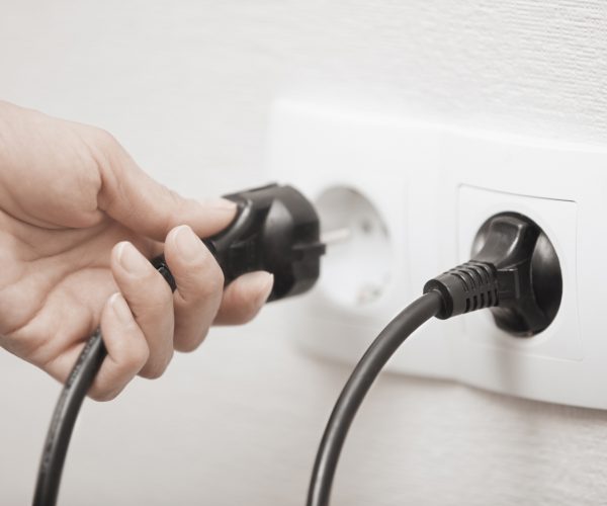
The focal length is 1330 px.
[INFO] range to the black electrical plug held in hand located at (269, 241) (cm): 42
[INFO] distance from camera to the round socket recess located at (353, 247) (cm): 46
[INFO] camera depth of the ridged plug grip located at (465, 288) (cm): 39
